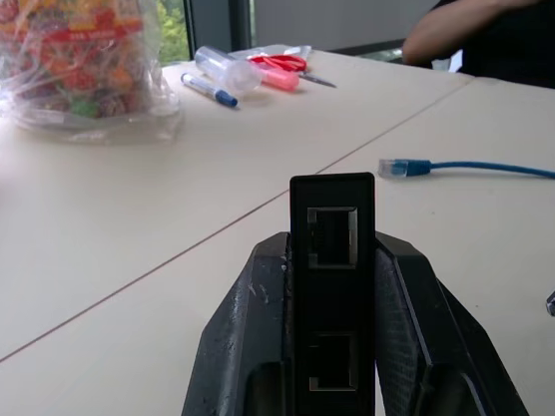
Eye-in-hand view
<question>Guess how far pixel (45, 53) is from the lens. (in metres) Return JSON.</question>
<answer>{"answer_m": 0.352}</answer>
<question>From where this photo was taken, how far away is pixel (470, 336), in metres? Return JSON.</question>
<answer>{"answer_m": 0.062}</answer>
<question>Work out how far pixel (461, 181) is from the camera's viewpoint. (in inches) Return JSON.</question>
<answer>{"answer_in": 11.8}</answer>
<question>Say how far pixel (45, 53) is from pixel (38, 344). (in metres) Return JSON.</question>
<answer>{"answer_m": 0.282}</answer>
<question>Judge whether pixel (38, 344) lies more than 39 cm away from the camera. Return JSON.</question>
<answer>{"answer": false}</answer>
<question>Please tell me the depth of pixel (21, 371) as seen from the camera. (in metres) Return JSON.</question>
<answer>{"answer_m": 0.165}</answer>
